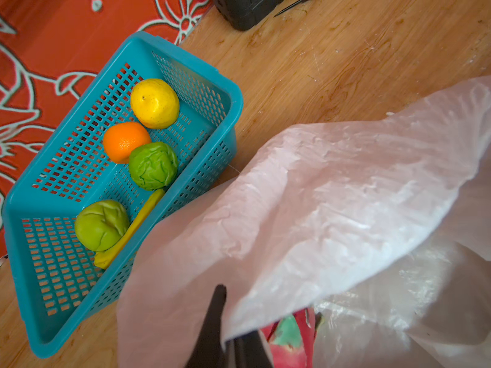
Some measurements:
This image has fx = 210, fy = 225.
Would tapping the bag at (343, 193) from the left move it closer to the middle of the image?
no
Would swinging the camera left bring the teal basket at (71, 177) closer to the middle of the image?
yes
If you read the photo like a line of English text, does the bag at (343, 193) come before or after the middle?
after
